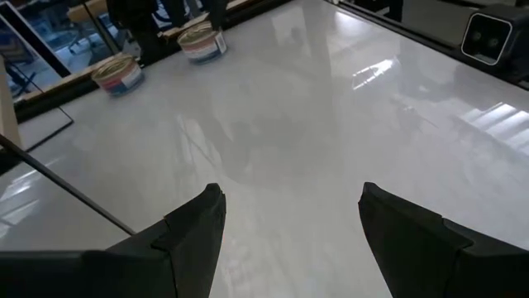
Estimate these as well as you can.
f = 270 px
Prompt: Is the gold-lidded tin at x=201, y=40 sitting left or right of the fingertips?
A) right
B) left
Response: B)

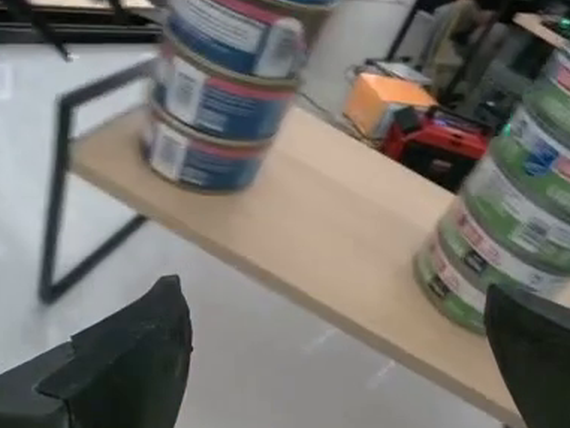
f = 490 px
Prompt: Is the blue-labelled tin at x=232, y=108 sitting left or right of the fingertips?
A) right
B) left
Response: B)

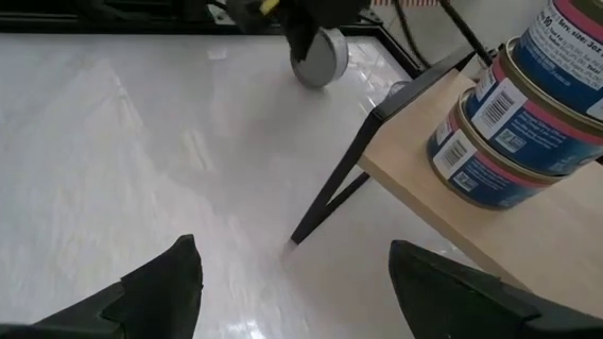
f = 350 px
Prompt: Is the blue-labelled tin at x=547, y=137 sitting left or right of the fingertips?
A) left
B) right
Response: B)

